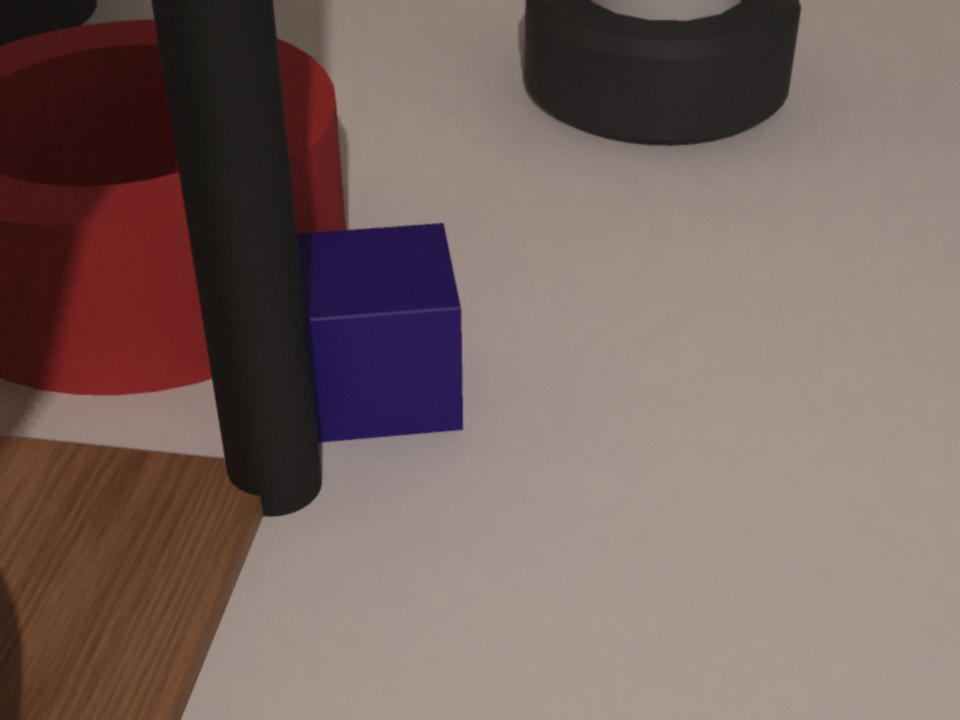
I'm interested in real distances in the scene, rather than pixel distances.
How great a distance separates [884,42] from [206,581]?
329 millimetres

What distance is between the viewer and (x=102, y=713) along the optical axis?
0.801 feet

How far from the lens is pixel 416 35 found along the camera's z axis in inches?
19.17

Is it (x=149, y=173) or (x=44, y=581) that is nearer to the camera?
(x=44, y=581)

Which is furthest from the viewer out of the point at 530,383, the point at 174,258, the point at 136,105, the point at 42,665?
the point at 136,105

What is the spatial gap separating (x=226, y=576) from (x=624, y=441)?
0.10 metres

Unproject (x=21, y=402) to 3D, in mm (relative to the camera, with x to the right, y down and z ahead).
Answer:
(-110, 10, 324)

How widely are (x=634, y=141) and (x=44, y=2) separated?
0.22 meters

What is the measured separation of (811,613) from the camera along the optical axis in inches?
10.64

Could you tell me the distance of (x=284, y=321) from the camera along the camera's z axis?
0.26 m

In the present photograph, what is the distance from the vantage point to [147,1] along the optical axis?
512mm

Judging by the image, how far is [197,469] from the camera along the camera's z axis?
29.6 centimetres

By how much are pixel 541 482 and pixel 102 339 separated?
0.352 feet

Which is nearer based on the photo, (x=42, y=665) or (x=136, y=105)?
(x=42, y=665)

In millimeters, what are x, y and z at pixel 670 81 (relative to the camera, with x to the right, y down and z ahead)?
(57, -83, 404)

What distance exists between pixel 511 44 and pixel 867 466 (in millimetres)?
235

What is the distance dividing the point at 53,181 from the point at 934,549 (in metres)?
0.25

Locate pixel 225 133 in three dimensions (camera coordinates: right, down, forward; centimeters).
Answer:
(-4.4, -3.9, 23.6)

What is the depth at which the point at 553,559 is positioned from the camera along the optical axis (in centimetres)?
28.2

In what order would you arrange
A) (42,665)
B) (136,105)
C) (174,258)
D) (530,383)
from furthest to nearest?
(136,105) → (530,383) → (174,258) → (42,665)

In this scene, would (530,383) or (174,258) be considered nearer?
(174,258)

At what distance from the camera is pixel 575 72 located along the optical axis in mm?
415

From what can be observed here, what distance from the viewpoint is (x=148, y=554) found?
0.28 meters
